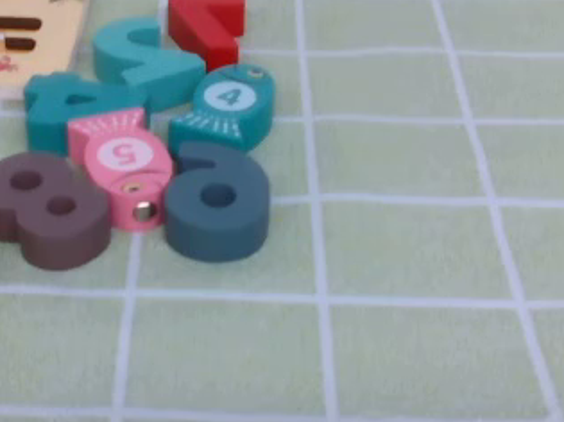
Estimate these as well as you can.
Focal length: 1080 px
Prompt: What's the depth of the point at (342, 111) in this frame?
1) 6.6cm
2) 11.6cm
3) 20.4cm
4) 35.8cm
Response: 4)

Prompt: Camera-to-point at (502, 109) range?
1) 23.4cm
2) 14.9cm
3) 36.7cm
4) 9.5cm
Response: 3)

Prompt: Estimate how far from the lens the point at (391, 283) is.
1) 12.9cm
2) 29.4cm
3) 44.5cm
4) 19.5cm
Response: 2)

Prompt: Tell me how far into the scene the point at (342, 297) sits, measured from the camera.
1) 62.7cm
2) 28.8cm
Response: 2)

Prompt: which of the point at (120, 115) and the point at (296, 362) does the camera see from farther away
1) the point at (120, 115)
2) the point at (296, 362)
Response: 1)

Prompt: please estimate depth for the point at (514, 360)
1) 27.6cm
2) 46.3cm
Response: 1)

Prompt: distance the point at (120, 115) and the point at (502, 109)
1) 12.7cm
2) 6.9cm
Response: 1)

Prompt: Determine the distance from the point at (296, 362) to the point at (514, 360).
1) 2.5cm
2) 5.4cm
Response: 2)

